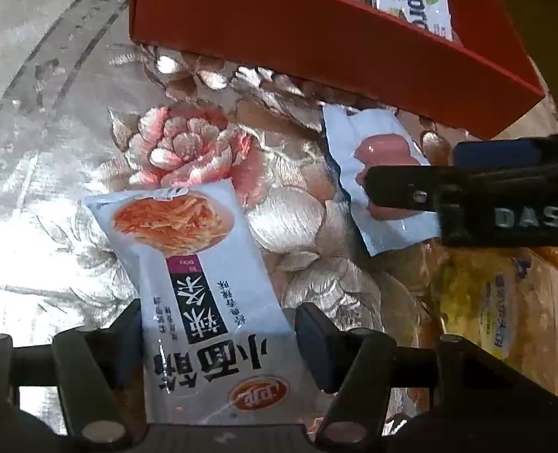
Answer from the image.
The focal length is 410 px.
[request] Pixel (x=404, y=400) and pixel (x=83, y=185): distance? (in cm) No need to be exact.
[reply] 20 centimeters
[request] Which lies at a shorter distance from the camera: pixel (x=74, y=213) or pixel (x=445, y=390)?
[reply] pixel (x=445, y=390)
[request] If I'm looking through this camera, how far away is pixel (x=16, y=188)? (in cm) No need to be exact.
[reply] 17 centimeters
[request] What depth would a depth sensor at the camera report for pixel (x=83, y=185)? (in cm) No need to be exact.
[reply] 18 centimeters
